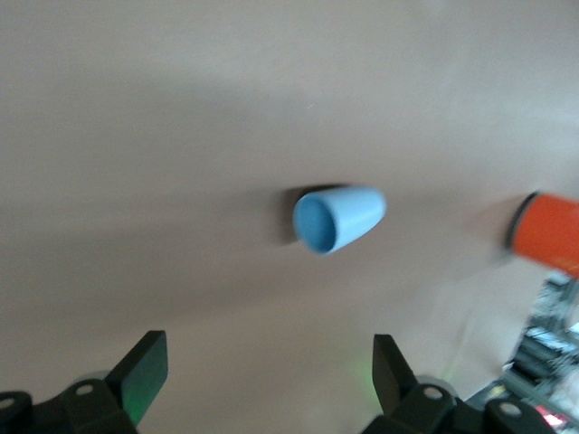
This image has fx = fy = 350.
[request] Camera's view: is leftward or rightward the way to push the orange can located at x=544, y=231 so it ends up touching the small light-blue tapered plastic cup located at x=346, y=221?
a. leftward
b. rightward
[reply] a. leftward
[request] If a fog effect that thickens with distance were added to this image, which of the small light-blue tapered plastic cup located at x=346, y=221 or the orange can located at x=544, y=231 would look more washed out?
a. the orange can
b. the small light-blue tapered plastic cup
[reply] a. the orange can
[request] To avoid crossing, the arm entering from the image's right edge should take which object, the small light-blue tapered plastic cup located at x=346, y=221 or the orange can located at x=544, y=231?
a. the small light-blue tapered plastic cup
b. the orange can
[reply] b. the orange can
